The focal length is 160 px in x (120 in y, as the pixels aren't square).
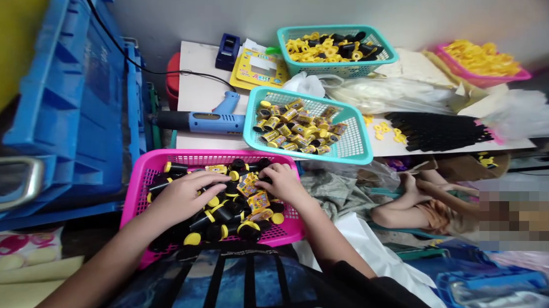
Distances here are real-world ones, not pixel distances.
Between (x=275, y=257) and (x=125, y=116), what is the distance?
20.19 inches

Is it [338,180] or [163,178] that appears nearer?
[163,178]

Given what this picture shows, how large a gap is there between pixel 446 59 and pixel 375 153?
1.977ft

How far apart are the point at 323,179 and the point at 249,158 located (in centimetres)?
43.3

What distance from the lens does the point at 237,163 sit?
1.213 ft

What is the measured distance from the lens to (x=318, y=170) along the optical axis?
733mm

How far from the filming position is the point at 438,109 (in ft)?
2.50

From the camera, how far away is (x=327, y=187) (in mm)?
657

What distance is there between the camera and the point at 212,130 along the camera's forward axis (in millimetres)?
371

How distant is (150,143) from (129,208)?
0.42 metres

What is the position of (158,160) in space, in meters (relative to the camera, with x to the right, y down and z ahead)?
(-0.250, 0.017, 0.301)

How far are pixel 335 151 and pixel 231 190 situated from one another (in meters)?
0.37

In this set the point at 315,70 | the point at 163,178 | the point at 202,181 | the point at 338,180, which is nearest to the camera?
the point at 202,181

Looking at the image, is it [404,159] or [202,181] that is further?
[404,159]

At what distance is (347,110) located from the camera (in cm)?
53.5

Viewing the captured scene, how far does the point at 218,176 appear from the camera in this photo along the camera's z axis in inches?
9.63

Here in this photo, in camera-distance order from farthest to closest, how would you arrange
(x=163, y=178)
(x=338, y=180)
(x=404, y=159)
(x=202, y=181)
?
1. (x=404, y=159)
2. (x=338, y=180)
3. (x=163, y=178)
4. (x=202, y=181)

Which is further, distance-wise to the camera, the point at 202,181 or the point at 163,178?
the point at 163,178

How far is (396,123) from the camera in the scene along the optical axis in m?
0.73

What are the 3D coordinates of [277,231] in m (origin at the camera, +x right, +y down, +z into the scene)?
(0.004, 0.233, 0.359)

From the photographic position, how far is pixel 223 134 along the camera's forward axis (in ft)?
1.29

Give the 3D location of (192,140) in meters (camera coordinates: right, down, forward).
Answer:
(-0.221, -0.048, 0.388)

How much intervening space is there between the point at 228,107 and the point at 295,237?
17.92 inches
